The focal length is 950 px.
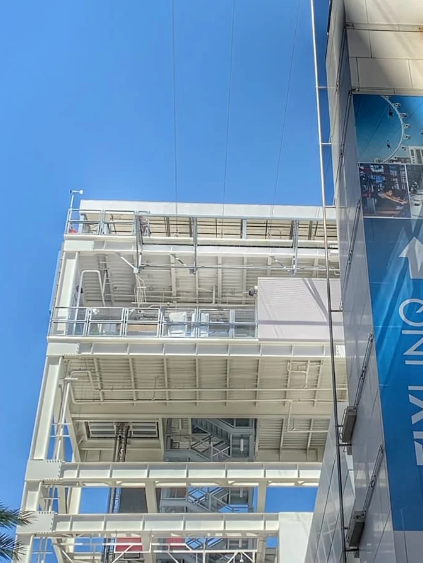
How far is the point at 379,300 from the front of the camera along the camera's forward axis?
1671 cm

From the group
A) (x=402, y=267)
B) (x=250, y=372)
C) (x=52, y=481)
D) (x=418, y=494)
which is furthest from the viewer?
(x=250, y=372)

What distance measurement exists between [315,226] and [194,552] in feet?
51.9

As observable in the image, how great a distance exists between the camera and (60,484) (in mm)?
30674

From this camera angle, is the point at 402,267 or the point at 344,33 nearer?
the point at 402,267

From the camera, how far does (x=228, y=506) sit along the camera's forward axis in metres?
40.0

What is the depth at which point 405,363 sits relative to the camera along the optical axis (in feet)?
51.5

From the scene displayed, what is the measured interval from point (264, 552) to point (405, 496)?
18.4 m

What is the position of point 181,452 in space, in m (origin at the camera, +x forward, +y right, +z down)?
(42.61, -1.30, 7.62)

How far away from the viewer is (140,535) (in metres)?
30.7

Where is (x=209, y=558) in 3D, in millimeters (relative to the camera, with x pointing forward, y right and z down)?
(38441, -41, 11189)

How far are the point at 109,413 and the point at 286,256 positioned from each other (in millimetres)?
9638

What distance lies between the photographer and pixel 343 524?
57.4 feet

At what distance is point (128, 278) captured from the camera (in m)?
41.3

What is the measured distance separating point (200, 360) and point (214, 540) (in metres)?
6.82

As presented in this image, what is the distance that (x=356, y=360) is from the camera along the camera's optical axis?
18626 millimetres

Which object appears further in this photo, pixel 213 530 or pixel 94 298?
pixel 94 298

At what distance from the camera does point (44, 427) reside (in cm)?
3262

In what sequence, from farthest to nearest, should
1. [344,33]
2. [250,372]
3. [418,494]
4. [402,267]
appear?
[250,372], [344,33], [402,267], [418,494]

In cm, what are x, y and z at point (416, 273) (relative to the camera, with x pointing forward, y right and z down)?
(1696, 372, -16)

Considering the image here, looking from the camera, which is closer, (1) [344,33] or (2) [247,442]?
(1) [344,33]

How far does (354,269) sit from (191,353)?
16557 millimetres

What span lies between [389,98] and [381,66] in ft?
3.14
